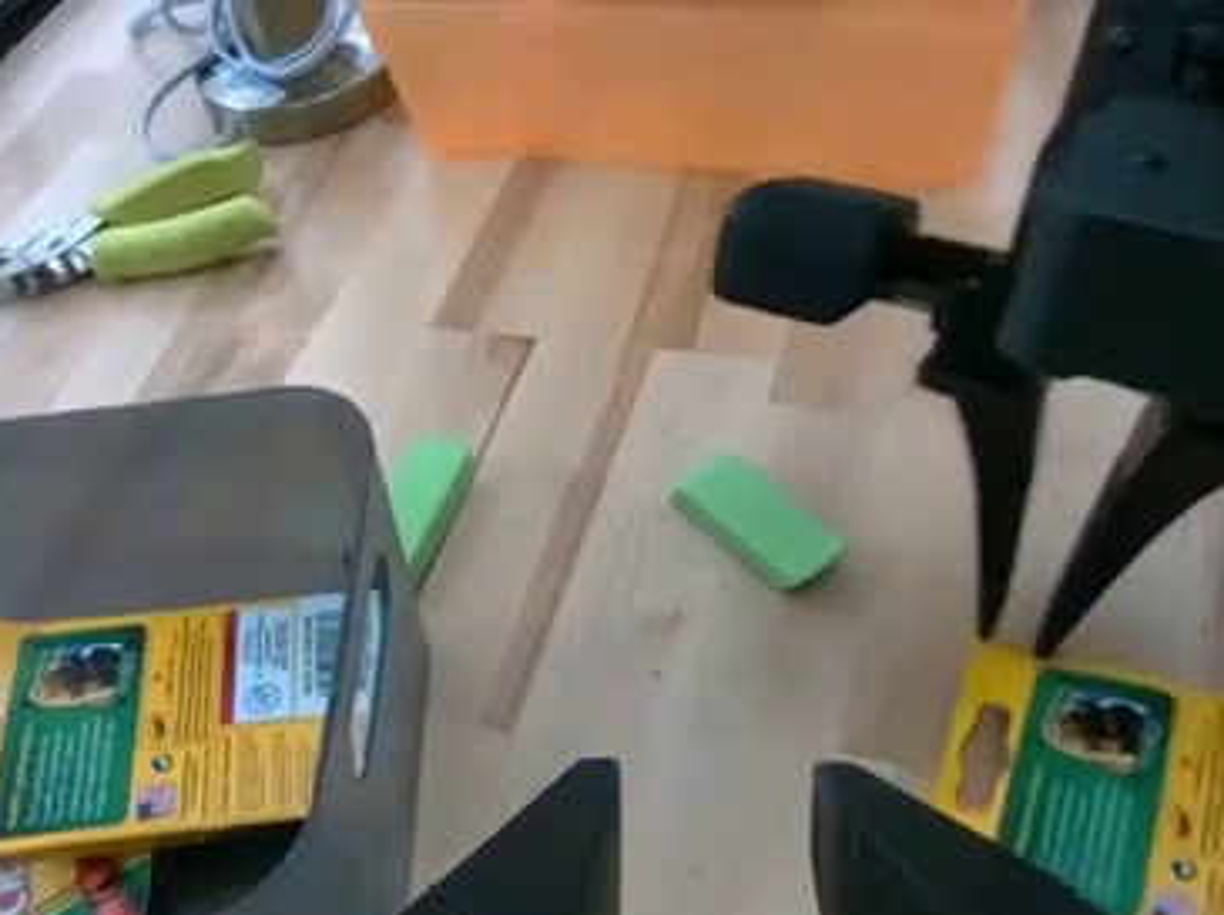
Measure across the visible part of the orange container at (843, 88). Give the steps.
Actual size ≈ 23.4 cm
Opposite edges: (404, 93), (1000, 93)
Size in the image = 1000 - 404 = 596 px
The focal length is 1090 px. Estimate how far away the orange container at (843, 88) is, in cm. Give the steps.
Distance from the camera = focal length × actual size / size in the image = 1090 × 23.4 / 596 = 42.8 cm
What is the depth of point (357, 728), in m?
0.23
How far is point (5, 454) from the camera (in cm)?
28.2
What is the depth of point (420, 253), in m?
0.43
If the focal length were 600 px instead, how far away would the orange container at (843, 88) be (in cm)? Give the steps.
Distance from the camera = focal length × actual size / size in the image = 600 × 23.4 / 596 = 23.6 cm
